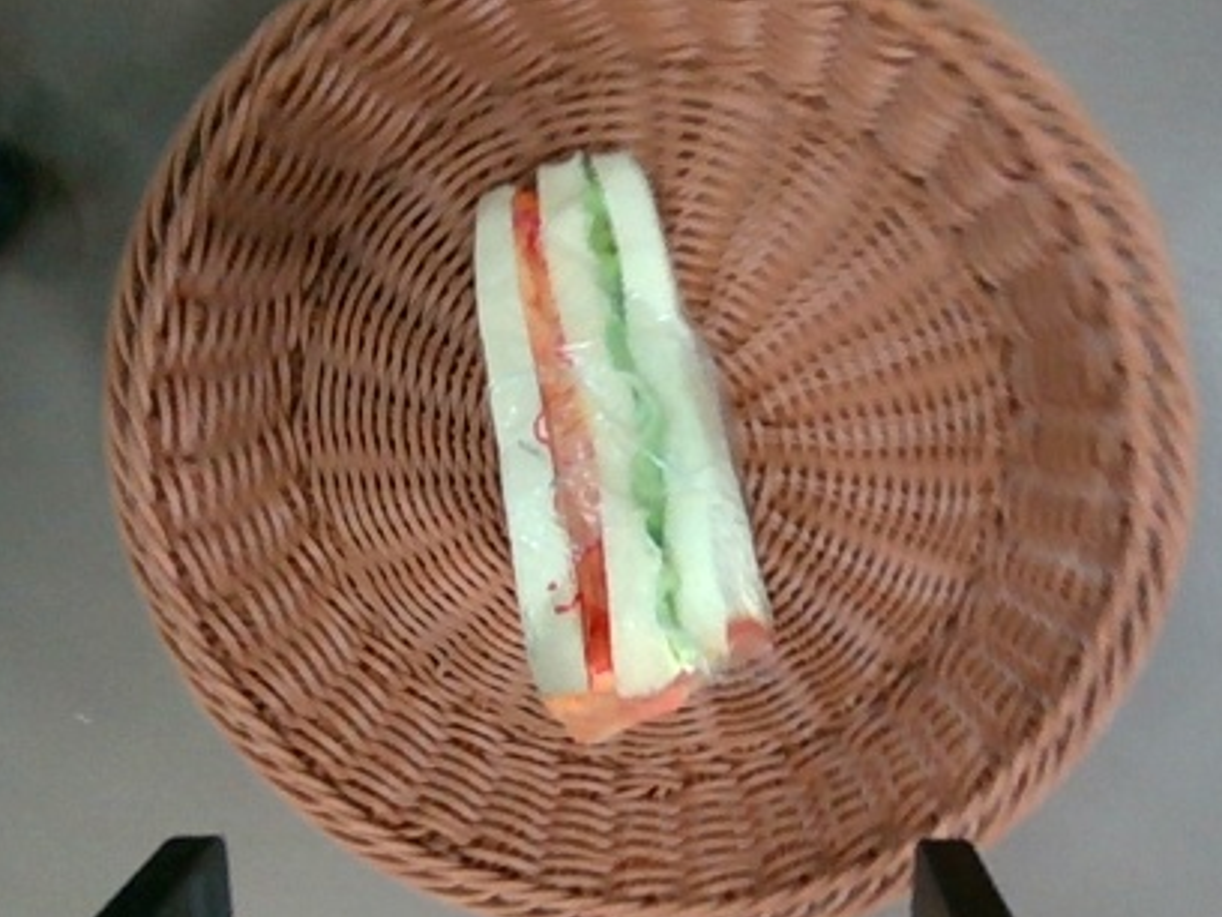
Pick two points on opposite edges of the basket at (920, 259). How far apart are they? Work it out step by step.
Actual span: about 28.8 cm
Opposite edges: (109, 416), (1193, 416)
Span in the image = 1193 - 109 = 1084 px
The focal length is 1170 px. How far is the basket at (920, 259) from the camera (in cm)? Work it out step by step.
Distance from the camera = focal length * actual span / span in the image = 1170 * 28.8 / 1084 = 31.1 cm
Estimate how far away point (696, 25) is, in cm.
30.1
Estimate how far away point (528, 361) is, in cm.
28.2
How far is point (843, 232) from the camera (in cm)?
32.6
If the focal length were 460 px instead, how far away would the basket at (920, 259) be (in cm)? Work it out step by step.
Distance from the camera = focal length * actual span / span in the image = 460 * 28.8 / 1084 = 12.2 cm
